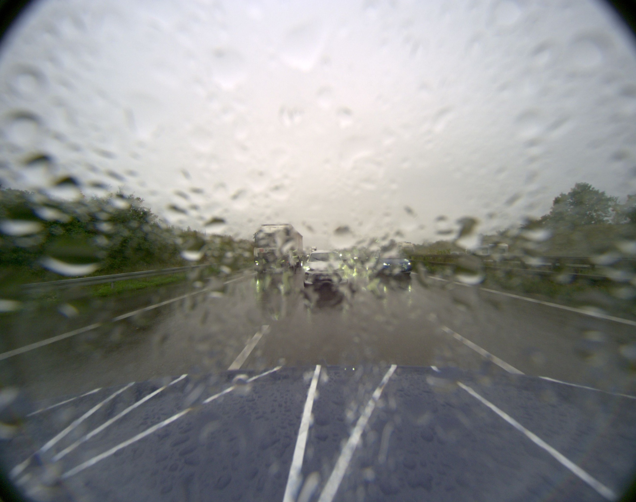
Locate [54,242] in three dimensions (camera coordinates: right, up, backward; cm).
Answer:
(-1309, 53, -1104)

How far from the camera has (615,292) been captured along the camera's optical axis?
5458 millimetres

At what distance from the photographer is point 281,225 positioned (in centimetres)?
1944

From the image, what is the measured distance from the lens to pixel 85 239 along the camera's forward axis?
11.7 metres

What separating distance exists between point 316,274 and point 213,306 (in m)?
3.71

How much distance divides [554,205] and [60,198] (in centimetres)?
7619

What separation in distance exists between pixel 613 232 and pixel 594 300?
125ft

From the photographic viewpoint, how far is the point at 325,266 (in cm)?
950

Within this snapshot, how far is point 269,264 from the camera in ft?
54.8

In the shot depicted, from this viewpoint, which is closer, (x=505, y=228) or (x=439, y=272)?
(x=439, y=272)

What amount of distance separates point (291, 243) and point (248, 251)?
25.9 meters

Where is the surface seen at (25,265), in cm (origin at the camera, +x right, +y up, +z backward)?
(-1284, -52, -975)

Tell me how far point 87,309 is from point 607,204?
2928 inches

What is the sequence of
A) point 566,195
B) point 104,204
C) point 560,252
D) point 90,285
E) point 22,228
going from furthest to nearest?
1. point 566,195
2. point 560,252
3. point 104,204
4. point 22,228
5. point 90,285

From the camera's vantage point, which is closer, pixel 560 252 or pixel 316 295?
pixel 316 295

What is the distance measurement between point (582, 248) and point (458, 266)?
3148cm

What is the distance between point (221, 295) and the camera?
29.2 ft

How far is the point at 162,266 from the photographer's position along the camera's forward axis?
58.5ft

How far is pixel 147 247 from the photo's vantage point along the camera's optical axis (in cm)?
1615

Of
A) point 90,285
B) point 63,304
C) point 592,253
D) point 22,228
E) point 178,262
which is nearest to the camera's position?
point 63,304

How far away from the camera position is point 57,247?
35.8 ft

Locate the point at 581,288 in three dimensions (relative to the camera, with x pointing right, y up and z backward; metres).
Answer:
(7.28, -0.97, -6.20)

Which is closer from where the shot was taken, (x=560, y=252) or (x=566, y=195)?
(x=560, y=252)
